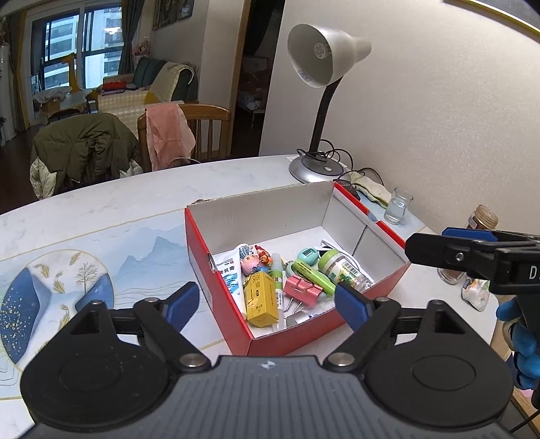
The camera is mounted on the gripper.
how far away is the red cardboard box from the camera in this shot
27.8 cm.
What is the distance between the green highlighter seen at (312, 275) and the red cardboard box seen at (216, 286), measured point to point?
16.5 cm.
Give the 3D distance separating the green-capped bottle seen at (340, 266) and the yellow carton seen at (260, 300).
14.5 cm.
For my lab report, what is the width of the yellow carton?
4.4 cm.
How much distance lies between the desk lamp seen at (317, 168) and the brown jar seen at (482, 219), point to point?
45.2 cm.
